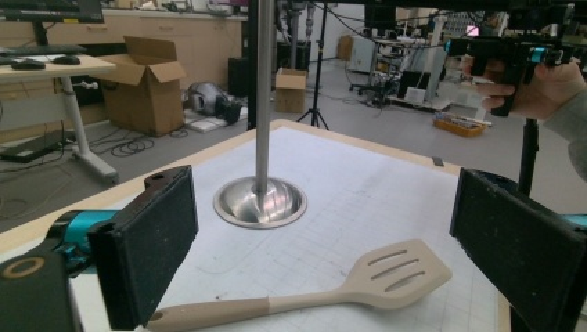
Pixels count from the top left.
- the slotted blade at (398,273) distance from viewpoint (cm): 32.0
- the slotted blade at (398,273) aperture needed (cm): 7.0
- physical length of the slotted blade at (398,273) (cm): 10.2
